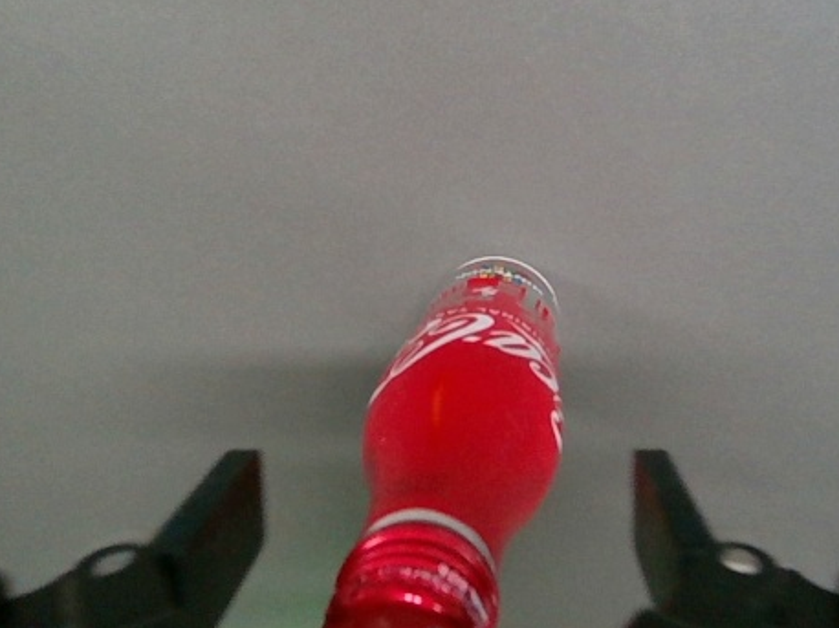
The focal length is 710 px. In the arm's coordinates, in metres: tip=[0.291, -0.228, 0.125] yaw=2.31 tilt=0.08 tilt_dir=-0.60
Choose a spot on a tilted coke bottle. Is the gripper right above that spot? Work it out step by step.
Tilted coke bottle: at (460, 475)
Spot straight below the gripper: (438, 470)
Gap right in the image ~ 0.006 m
Gap up in the image ~ 0.007 m
Image right, in the arm's axes = (cos(yaw), sin(yaw)) = (cos(2.31), sin(2.31)) = (-0.674, 0.739)
Image up, in the arm's axes = (-sin(yaw), cos(yaw)) = (-0.739, -0.674)
Move = gap right * image right + gap up * image up = 0.006 * (-0.674, 0.739) + 0.007 * (-0.739, -0.674) = (-0.009, 0.000) m
New position = tip + move = (0.291, -0.228) + (-0.009, 0.000) = (0.282, -0.228) m
Length of the move = sqrt((-0.009)**2 + 0.000**2) = 0.009 m
Lined up (within 0.02 m)? 0.009 < 0.02, so yes
